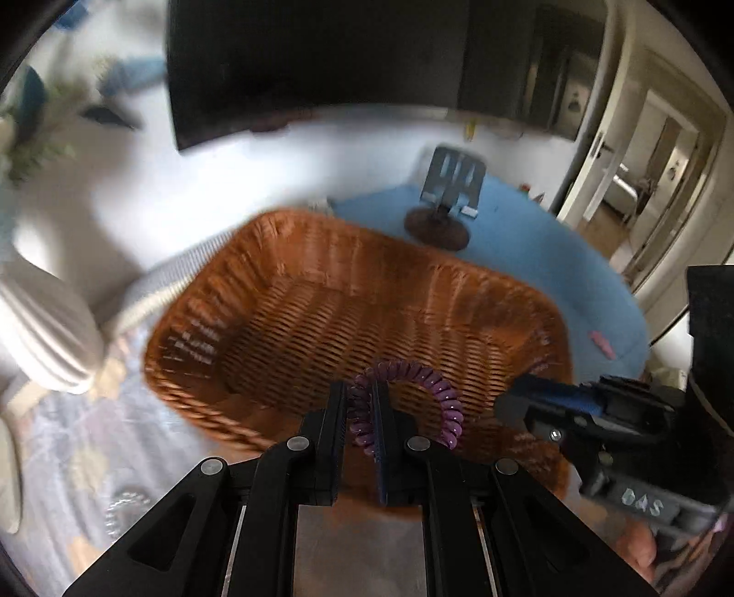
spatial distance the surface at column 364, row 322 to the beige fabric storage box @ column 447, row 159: not in view
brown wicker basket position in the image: column 320, row 294
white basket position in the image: can't see any white basket
